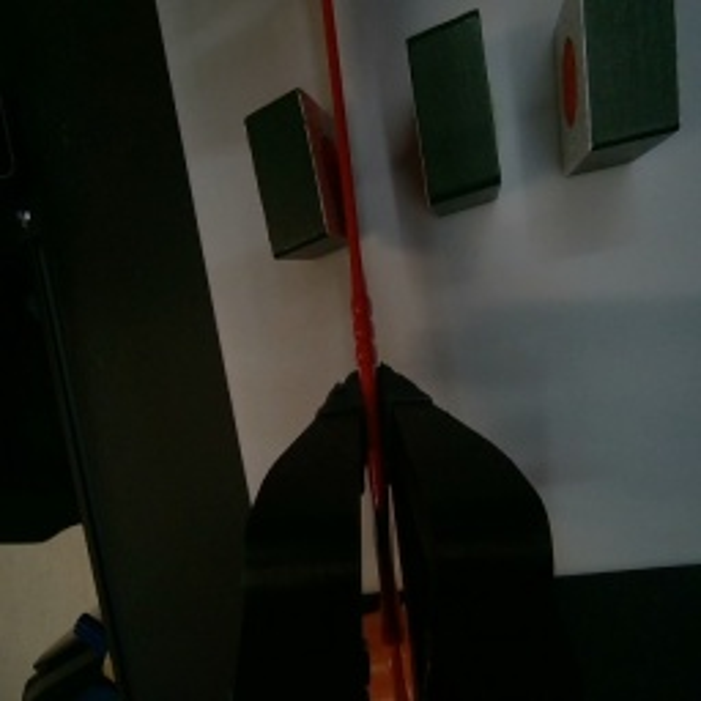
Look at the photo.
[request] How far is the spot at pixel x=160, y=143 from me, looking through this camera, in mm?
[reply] ~199 mm
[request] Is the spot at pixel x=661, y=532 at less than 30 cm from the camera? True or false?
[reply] True
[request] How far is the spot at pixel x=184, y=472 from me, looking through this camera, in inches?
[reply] ~8.4 in
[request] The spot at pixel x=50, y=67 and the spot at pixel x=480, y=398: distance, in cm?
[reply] ~23.9 cm
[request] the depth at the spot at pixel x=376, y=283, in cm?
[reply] ~17.5 cm
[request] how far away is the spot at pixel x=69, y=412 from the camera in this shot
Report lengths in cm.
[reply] ~23.2 cm
